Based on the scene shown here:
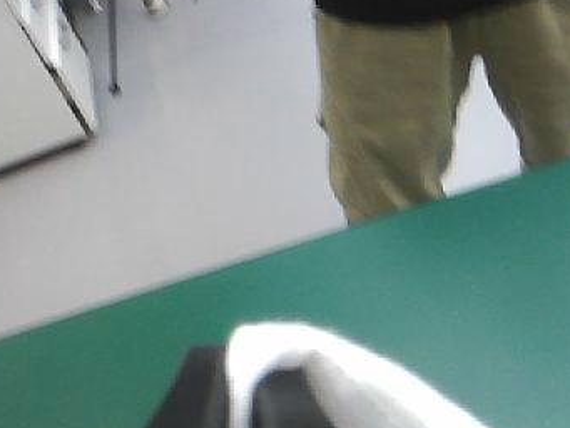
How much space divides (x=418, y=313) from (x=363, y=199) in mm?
509

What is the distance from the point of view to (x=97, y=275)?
201.5 centimetres

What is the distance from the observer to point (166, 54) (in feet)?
8.567

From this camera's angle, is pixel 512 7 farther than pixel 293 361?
Yes

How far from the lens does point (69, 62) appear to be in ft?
7.833

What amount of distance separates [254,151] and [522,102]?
118.9cm

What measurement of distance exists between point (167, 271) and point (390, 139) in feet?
3.395

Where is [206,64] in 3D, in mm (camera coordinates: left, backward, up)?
(240, -2501, 458)

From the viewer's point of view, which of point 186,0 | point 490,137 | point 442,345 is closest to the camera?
point 442,345

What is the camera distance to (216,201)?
207.1 cm

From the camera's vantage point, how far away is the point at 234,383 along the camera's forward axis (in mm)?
104

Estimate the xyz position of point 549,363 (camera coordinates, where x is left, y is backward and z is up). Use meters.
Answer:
(-0.182, -0.592, -0.104)

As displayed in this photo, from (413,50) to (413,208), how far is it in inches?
10.28

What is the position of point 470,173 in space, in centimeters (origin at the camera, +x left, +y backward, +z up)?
(-40.5, -184.1, 9.1)

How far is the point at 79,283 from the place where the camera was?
2007 millimetres

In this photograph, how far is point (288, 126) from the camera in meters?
2.192

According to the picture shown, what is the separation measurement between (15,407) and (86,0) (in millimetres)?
2410

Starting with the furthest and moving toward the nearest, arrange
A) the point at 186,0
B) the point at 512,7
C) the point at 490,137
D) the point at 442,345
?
the point at 186,0 > the point at 490,137 > the point at 512,7 > the point at 442,345

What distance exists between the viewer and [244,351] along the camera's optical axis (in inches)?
4.46

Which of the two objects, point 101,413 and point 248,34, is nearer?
point 101,413

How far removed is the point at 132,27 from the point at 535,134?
198.1 centimetres

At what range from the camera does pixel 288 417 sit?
0.095 m

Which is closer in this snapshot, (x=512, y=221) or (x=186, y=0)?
(x=512, y=221)
